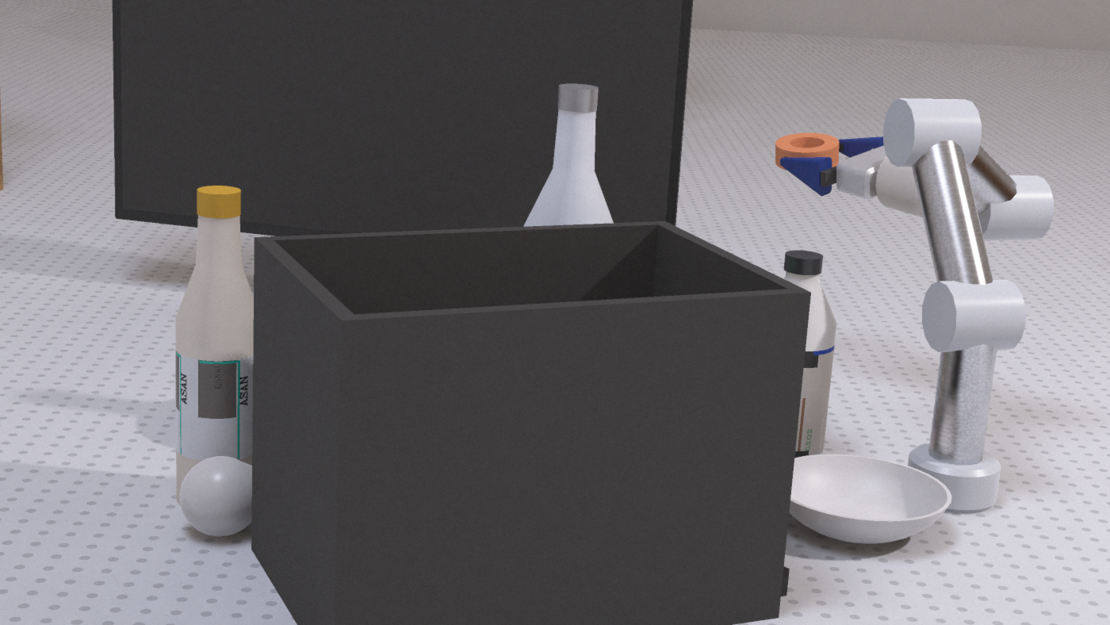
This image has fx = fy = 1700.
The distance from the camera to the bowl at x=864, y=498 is 4.3 feet.
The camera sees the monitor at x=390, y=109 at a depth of 5.5 feet.
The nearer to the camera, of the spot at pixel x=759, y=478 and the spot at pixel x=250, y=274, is the spot at pixel x=759, y=478.
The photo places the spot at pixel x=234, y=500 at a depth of 3.8 feet.
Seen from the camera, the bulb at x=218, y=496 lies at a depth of 3.8 feet.
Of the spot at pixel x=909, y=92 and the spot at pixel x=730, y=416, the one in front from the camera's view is the spot at pixel x=730, y=416.
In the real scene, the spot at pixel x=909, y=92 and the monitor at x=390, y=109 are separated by 7.3 feet, point to point.
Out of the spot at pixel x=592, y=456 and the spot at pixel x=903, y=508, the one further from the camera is the spot at pixel x=903, y=508.
